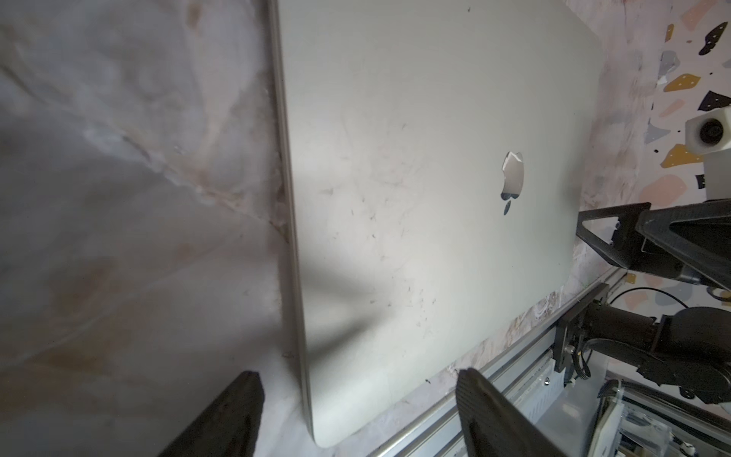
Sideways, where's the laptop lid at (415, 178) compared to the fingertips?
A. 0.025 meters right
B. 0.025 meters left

A

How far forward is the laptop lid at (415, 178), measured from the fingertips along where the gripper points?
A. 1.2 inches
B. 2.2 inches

B

